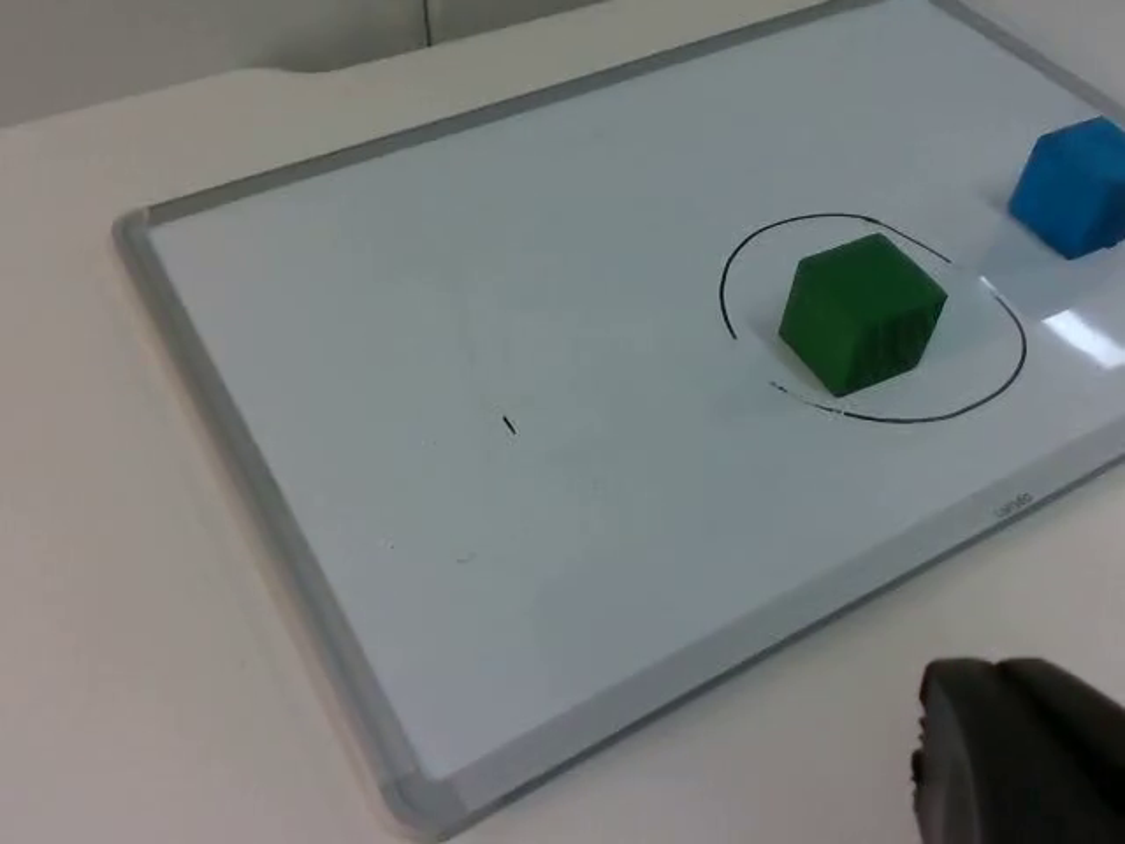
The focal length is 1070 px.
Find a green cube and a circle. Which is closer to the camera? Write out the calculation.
Green cube: pixel (865, 306), depth ≈ 48.6 cm
Circle: pixel (978, 326), depth ≈ 55.2 cm
Depths: 48.6 < 55.2
Closer to the camera: green cube
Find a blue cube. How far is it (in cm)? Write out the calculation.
Pixel: (1067, 197)
Edge pixels: (1066, 129), (1066, 257)
Size in the image = 257 - 129 = 128 px
True size ≈ 6.7 cm
Depth = focal length · true size / size in the image = 1070 · 6.7 / 128 = 56.0 cm
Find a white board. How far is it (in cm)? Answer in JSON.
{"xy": [552, 500], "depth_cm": 47.5}
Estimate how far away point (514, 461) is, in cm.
48.9
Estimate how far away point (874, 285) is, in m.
0.495
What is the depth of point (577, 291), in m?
0.564
